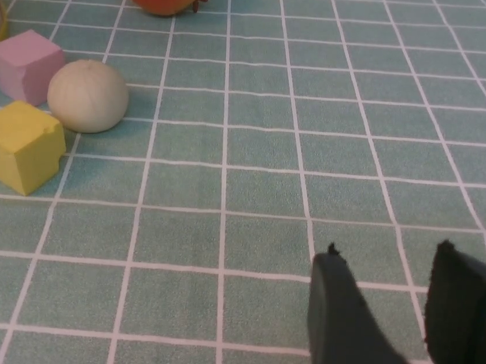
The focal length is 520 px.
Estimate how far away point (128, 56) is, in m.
0.421
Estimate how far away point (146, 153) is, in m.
0.338
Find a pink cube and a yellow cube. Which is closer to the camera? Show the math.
Pink cube: at (27, 58), depth ≈ 35.0 cm
Yellow cube: at (19, 134), depth ≈ 29.3 cm
Depths: 29.3 < 35.0
Closer to the camera: yellow cube
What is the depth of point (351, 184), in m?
0.322
